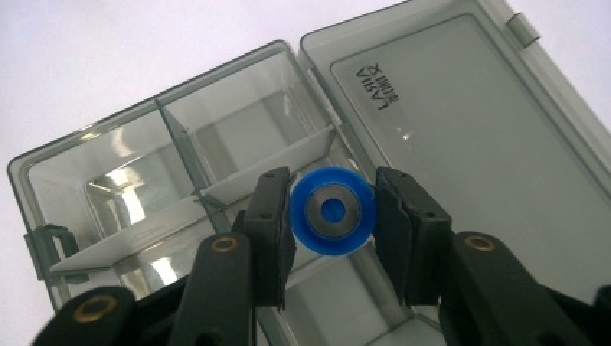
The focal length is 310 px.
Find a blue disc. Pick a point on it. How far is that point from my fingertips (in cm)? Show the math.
Where the fingertips would meet: pixel (329, 191), depth ≈ 11.2 cm
Blue disc: pixel (329, 179), depth ≈ 9.0 cm
Ahead = object depth - fingertip depth = 9.0 - 11.2 = -2.2 cm
Right of the fingertips ≈ -0.2 cm
Down from the fingertips ≈ -0.5 cm
Distance = sqrt(ahead^2 + right^2 + down^2) = sqrt((-2.2)^2 + (-0.2)^2 + (-0.5)^2) = 2.3 cm
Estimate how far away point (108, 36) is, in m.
0.190
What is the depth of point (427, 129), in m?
0.172
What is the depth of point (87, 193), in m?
0.167
